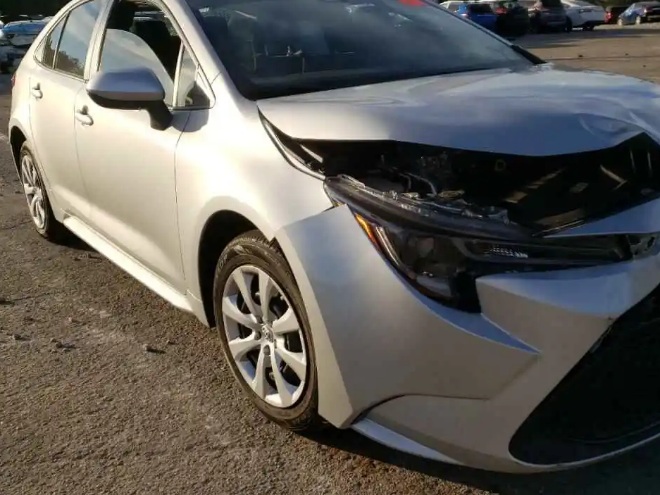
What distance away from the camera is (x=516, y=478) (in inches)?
96.5

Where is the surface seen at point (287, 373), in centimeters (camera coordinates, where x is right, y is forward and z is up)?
(-15, 268, -44)

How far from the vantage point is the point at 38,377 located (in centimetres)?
331

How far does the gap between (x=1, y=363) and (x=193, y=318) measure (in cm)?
85

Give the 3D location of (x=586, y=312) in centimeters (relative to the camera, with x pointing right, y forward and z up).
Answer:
(68, 201, -17)

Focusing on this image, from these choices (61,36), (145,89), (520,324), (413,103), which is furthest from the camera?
(61,36)

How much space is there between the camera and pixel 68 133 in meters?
4.10

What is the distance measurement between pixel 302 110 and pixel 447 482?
1.31 metres

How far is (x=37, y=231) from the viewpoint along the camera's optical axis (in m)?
5.28

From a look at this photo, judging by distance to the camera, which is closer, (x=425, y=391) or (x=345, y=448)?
(x=425, y=391)

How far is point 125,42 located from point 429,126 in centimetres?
206

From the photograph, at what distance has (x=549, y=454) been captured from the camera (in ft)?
7.01

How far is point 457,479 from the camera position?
2.46 metres

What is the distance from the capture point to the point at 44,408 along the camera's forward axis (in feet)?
10.0

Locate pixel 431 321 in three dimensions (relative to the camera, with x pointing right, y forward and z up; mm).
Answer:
(277, 2080, -202)

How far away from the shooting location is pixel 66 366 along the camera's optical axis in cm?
339

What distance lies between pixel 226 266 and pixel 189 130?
58 cm

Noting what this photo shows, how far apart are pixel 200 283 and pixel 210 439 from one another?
1.97 ft

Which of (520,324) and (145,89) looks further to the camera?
(145,89)

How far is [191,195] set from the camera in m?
2.90

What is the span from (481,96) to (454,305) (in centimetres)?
84

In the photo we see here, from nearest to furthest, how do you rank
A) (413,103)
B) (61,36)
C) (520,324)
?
(520,324)
(413,103)
(61,36)
